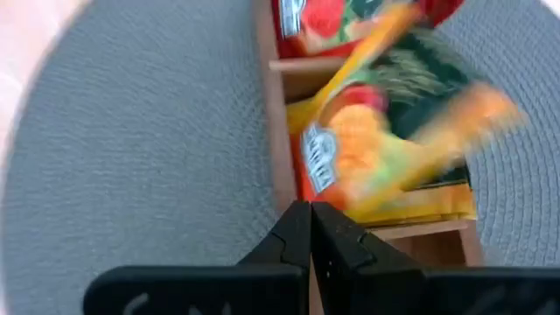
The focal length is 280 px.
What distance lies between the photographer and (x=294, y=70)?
129 mm

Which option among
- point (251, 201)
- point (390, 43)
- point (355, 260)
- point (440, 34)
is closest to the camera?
point (355, 260)

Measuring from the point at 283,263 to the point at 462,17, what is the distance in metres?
0.219

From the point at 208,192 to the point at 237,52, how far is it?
0.297 ft

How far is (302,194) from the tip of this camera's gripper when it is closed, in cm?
1.9

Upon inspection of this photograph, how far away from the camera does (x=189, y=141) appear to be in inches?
6.61

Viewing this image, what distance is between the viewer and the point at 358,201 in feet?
0.385

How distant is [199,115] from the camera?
0.171 m

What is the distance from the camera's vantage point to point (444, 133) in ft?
0.331

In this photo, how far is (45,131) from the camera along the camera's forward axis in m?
0.165

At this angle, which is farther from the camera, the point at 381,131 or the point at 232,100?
the point at 232,100

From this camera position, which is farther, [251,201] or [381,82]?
[251,201]

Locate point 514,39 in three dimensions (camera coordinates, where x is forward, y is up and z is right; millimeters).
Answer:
(191, 81, 159)

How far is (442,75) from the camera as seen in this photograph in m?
0.102

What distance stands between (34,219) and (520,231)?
10.89 inches

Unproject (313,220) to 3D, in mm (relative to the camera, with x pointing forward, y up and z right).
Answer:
(88, -19, 10)

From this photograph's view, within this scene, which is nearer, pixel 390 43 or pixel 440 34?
pixel 390 43

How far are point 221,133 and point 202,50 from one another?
2.25 inches

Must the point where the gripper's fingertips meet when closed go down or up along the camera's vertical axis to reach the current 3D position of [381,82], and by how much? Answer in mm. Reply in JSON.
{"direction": "up", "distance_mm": 49}

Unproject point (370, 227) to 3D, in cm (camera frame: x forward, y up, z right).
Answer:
(12.1, -3.0, 3.8)

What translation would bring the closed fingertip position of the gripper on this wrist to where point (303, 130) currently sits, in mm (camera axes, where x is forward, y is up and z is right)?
(24, 32, 0)

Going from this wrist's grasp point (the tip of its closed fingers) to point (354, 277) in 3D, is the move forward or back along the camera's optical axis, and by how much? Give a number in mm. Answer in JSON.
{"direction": "back", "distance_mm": 51}

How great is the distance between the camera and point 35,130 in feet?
0.542

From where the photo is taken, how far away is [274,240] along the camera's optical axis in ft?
0.231

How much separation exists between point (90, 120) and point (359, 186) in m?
0.159

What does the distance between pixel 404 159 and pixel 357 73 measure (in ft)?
0.133

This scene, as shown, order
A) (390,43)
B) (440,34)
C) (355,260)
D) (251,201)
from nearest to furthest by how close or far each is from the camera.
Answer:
(355,260) < (390,43) < (251,201) < (440,34)
